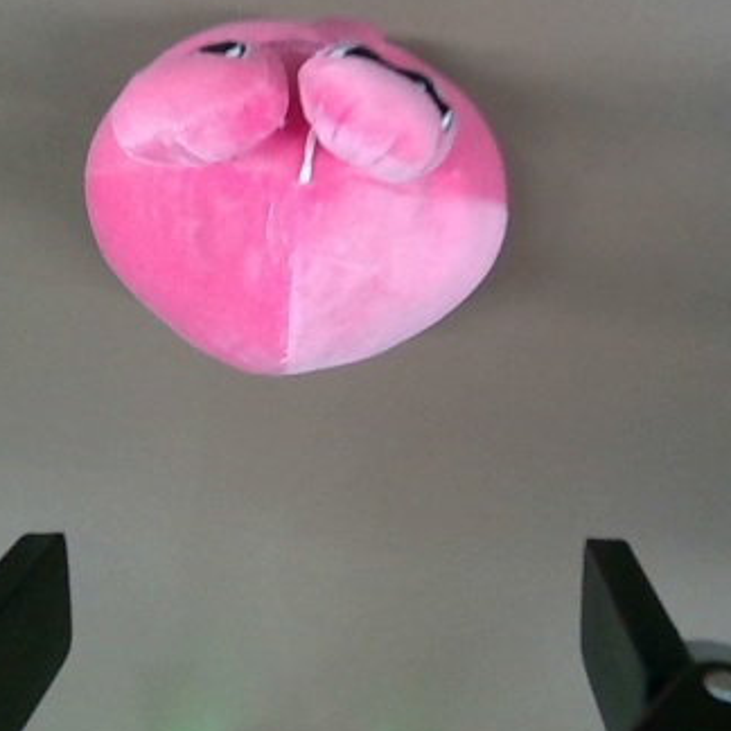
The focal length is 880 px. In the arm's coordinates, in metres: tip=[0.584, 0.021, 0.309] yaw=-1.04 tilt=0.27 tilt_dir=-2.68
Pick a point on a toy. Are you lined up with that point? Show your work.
Toy: pixel (301, 195)
Where the gripper would land: (368, 221)
Error right in the image ≈ -0.025 m
Error up in the image ≈ 0.013 m
Image right, in the arm's axes = (cos(yaw), sin(yaw)) = (cos(-1.04), sin(-1.04)) = (0.506, -0.862)
Image up, in the arm's axes = (-sin(yaw), cos(yaw)) = (0.862, 0.506)
Move = error right × image right + error up × image up = -0.025 × (0.506, -0.862) + 0.013 × (0.862, 0.506) = (-0.001, 0.028) m
Goal = tip + move = (0.584, 0.021) + (-0.001, 0.028) = (0.583, 0.049) m
Distance to move = √((-0.001)² + 0.028²) = 0.028 m
Lined up (within 0.02 m)? 0.028 ≥ 0.02, so no
